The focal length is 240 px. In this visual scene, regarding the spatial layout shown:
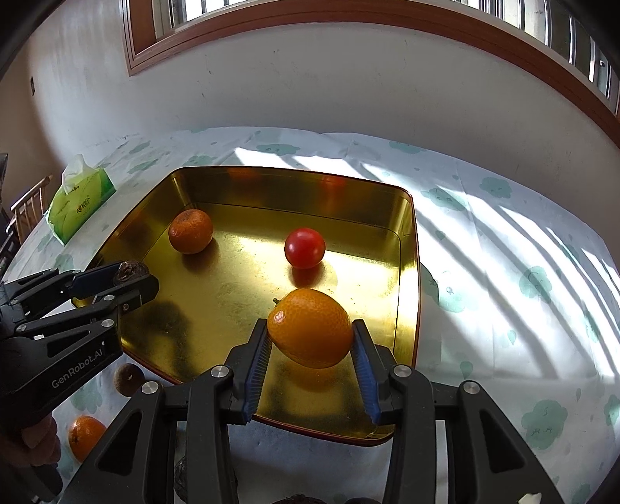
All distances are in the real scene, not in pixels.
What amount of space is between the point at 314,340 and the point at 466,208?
0.840ft

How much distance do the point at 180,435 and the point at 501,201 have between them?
0.43 metres

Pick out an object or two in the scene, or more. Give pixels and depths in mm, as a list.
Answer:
- small orange (311, 337): 97 mm
- dark fruit (129, 269): 141 mm

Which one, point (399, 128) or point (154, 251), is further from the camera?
point (399, 128)

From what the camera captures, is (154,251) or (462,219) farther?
(462,219)

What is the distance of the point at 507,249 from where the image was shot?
200 millimetres

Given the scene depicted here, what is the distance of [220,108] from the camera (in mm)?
531

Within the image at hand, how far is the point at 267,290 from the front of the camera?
178 millimetres

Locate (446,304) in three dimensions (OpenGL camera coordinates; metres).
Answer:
(0.107, -0.040, -0.163)

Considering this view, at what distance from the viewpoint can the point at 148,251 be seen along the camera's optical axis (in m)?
0.21

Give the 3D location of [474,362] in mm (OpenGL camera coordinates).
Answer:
(119, -77, -129)

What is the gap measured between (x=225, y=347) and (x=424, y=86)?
1.706 feet

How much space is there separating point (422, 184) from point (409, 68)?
280 mm

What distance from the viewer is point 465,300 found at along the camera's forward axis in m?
0.16

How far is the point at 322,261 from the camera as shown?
0.19 m

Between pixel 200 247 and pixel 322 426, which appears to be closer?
pixel 322 426

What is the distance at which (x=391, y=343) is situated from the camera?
0.479 ft

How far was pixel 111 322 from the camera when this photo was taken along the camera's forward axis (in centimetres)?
8.2
